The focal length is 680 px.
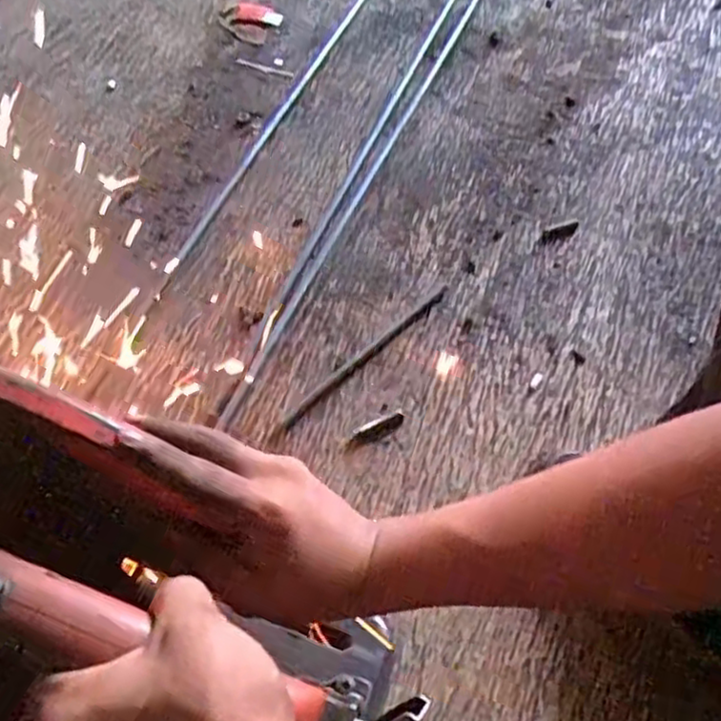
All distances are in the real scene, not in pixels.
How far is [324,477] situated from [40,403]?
0.457 metres

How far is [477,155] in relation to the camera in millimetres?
1009

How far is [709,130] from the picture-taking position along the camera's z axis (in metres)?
1.007

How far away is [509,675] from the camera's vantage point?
2.066 ft

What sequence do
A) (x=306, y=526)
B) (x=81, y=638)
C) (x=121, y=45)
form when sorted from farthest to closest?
(x=121, y=45)
(x=306, y=526)
(x=81, y=638)

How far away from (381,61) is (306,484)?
3.206 ft

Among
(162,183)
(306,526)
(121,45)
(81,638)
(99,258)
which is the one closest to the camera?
(81,638)

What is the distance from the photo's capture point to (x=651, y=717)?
1.989 ft

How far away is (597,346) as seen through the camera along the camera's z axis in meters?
0.820

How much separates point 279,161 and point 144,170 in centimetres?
21.3

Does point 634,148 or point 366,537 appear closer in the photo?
point 366,537

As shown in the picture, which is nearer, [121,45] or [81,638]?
[81,638]

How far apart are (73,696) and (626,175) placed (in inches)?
37.43

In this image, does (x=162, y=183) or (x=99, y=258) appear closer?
(x=99, y=258)

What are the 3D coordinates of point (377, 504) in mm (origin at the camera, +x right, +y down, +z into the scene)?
(18, 153, 725)

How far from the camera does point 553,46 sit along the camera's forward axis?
1.160 m

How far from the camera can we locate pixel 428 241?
36.24 inches

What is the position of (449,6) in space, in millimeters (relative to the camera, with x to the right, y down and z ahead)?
(156, -620, 1191)

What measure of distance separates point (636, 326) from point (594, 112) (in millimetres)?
395

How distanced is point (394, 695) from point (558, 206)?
0.652 meters

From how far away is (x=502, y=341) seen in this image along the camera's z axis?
2.719ft

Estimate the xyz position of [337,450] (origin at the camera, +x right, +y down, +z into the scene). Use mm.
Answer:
(-26, 100, 758)

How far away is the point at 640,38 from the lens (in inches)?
44.86
